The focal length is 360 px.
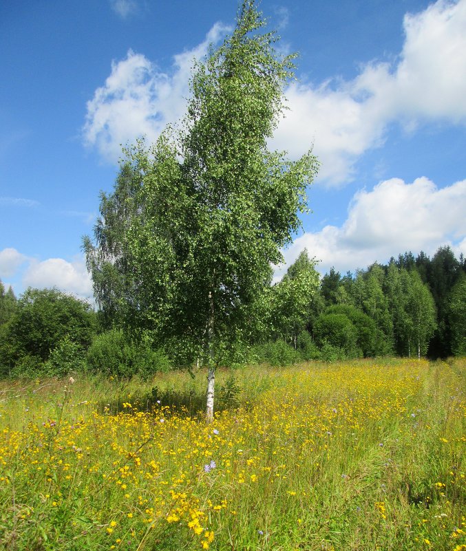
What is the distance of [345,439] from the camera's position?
600cm

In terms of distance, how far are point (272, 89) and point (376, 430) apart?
806cm

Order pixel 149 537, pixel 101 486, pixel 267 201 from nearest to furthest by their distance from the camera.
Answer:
1. pixel 149 537
2. pixel 101 486
3. pixel 267 201

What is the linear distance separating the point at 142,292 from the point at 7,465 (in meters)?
4.91

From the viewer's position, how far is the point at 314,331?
1426 inches

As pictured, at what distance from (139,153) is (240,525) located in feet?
25.2

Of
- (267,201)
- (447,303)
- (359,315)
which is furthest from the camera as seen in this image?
(447,303)

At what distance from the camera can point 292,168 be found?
8.42 m

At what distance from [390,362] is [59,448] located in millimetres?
25449

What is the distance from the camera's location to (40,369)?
47.0 feet

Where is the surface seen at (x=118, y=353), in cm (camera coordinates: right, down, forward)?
(-437, 296, 1357)

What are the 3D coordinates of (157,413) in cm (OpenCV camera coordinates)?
(-169, 309, 798)

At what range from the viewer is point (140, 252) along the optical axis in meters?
7.75

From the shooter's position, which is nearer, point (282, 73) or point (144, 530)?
point (144, 530)

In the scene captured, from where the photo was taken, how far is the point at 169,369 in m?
13.8

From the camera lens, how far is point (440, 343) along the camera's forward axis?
52.2 meters

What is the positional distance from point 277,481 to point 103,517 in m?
2.13

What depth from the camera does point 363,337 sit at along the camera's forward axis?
4059 cm

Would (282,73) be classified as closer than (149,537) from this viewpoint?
No

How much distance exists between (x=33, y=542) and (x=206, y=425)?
15.0ft

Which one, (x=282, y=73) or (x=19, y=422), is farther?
(x=282, y=73)

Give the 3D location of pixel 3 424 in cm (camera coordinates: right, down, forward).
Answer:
(-427, 276, 663)

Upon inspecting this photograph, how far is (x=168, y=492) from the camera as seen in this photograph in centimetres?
337
